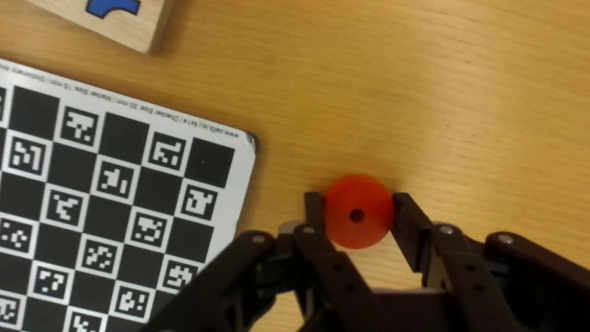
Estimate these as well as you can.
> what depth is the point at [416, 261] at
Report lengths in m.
0.138
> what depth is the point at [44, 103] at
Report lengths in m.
0.152
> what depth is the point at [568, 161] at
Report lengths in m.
0.167
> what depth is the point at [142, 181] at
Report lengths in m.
0.161
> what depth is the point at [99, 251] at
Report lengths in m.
0.169
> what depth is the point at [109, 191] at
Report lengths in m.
0.162
